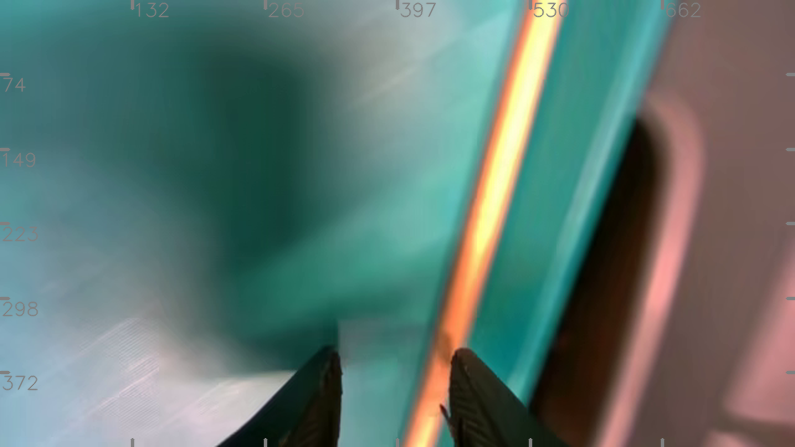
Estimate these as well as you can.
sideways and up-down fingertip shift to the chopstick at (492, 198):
24 mm to the right, 36 mm up
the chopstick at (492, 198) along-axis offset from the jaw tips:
20 mm
